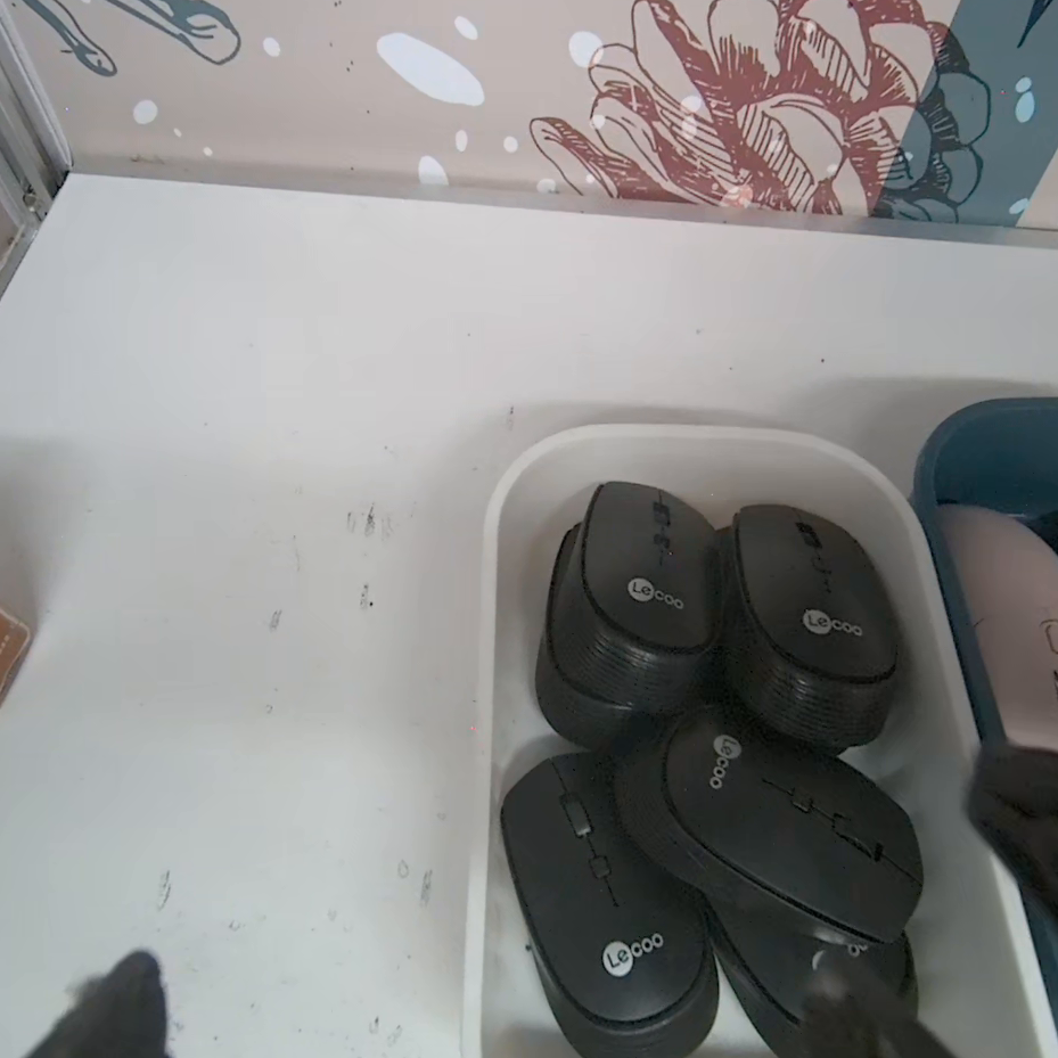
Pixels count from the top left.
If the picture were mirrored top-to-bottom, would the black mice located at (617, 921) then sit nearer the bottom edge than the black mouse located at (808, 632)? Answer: no
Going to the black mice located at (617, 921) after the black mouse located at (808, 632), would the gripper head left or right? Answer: left
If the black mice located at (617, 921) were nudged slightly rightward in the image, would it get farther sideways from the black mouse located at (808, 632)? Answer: no
